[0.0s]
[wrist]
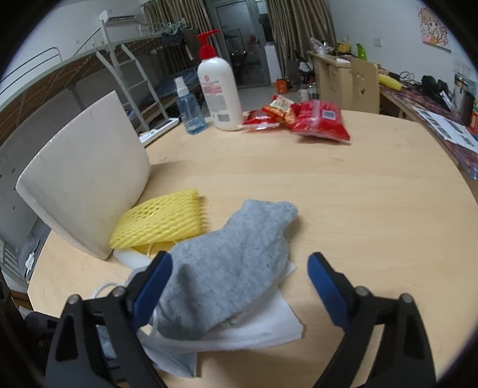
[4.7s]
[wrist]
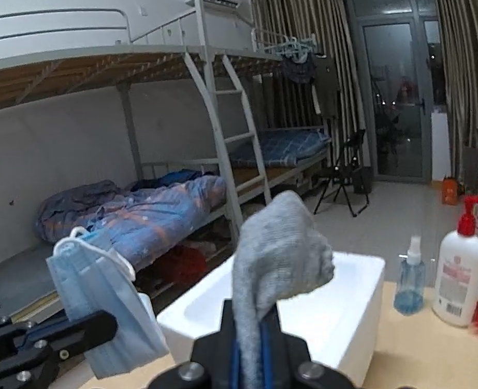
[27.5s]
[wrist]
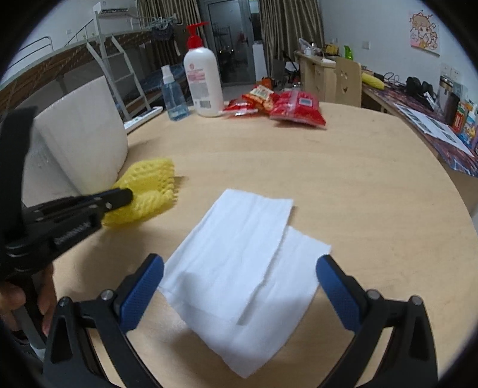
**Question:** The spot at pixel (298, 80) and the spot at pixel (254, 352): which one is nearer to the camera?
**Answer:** the spot at pixel (254, 352)

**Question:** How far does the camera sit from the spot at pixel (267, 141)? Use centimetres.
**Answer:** 24.8 centimetres

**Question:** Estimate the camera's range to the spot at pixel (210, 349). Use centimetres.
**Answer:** 9.7 centimetres

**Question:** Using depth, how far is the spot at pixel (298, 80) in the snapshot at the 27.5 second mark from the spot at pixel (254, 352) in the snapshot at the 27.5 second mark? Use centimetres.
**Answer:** 297.6 centimetres

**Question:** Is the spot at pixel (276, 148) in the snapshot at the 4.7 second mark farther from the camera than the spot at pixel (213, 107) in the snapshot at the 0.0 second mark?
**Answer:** yes

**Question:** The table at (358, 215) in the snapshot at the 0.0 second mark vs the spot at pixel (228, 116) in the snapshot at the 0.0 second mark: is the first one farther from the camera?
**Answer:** no

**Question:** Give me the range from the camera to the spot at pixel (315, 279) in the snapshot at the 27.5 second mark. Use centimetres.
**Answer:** 11.9 centimetres

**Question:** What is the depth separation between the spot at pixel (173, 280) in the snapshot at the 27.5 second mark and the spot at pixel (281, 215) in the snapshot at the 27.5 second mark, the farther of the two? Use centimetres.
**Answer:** 2.8 centimetres

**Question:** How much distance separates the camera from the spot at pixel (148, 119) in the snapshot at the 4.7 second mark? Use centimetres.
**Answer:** 273.5 centimetres

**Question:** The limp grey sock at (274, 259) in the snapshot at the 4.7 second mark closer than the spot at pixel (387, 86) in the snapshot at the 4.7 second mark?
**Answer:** yes

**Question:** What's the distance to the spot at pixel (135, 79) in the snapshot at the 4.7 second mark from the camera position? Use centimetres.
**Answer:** 241.0 centimetres

